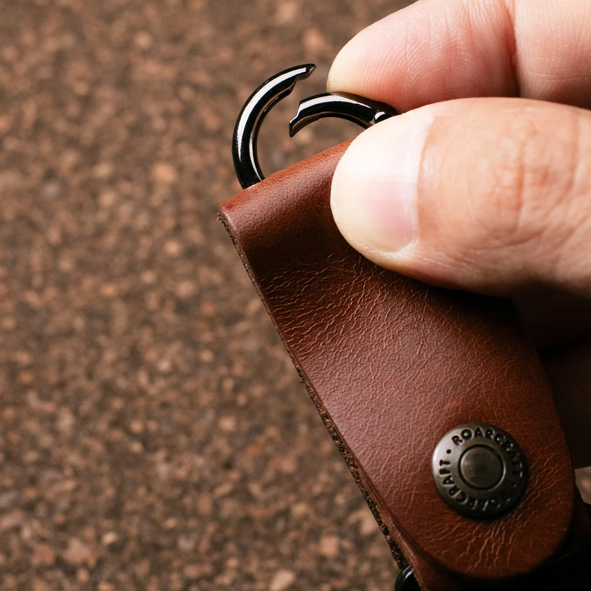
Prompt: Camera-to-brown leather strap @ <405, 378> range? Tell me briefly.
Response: It's about 12.3 cm away.

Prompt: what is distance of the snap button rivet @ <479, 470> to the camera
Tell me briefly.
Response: Roughly 11.9 cm.

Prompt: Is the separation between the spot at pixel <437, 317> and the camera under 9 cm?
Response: nope

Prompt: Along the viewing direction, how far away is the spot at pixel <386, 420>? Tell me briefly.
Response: 12.2 cm.

